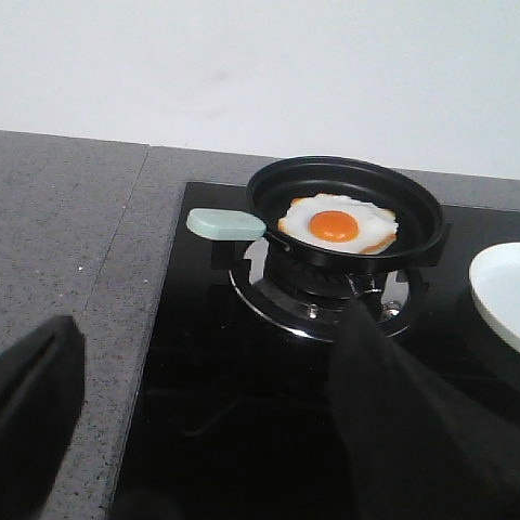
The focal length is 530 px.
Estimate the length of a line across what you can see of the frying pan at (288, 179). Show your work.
True span ≈ 16.3 cm
Opposite edges: (246, 189), (444, 242)
Apparent span = √((444 - 246)² + (242 - 189)²) = 205 px
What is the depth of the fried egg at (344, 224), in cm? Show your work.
True span ≈ 9.1 cm
Opposite edges: (288, 210), (395, 237)
Apparent span = √((395 - 288)² + (237 - 210)²) = 110 px
Depth = focal length · true span / apparent span = 530 · 9.1 / 110 = 43.8 cm
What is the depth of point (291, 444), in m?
0.351
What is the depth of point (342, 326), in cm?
12.4
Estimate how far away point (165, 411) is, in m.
0.366
